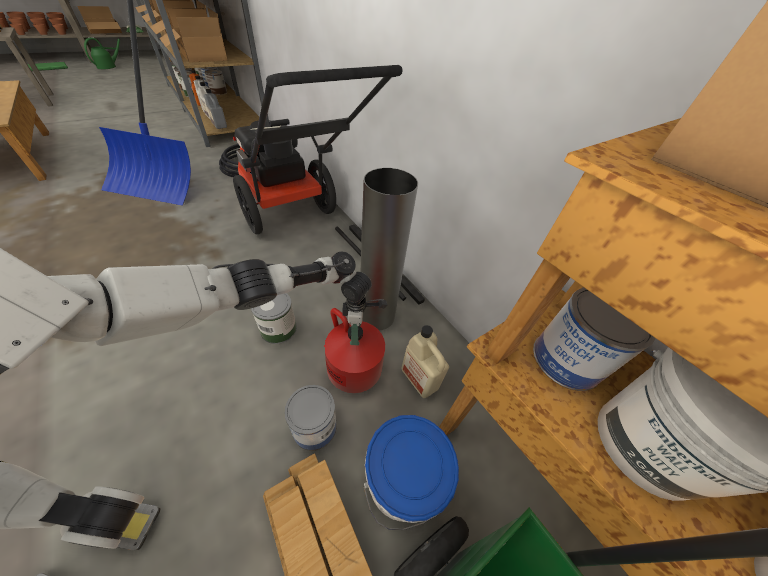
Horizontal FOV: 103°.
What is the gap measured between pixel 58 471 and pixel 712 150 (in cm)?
180.2

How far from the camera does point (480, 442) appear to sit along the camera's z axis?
3.894 feet

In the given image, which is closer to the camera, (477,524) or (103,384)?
(477,524)

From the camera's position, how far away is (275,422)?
1176mm

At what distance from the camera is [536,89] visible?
0.823 metres

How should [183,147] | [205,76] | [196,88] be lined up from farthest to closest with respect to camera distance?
[205,76], [196,88], [183,147]

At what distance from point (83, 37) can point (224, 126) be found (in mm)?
3123

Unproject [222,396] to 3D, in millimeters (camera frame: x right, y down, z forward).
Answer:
(-648, 435, 1226)

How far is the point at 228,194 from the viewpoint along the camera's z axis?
219.1 cm

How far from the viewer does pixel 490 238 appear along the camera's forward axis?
1.145 meters

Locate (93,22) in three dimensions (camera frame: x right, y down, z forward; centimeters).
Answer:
(-366.3, -334.8, 385.4)

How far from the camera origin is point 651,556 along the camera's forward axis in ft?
1.525

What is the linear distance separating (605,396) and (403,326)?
913mm

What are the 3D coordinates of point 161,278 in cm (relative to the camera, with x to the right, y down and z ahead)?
(-41.2, -1.8, 56.6)

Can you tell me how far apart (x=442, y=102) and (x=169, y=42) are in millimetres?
2375

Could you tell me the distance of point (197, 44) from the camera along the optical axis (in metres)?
2.275

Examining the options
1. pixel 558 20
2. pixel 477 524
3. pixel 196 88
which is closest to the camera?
pixel 558 20

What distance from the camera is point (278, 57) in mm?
2126

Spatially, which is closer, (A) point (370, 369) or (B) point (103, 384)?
(A) point (370, 369)

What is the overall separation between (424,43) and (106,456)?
181.1 centimetres

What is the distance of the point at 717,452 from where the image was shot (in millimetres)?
450

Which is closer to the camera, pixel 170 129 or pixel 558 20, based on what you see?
pixel 558 20

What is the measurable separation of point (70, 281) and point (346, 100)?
1528 millimetres
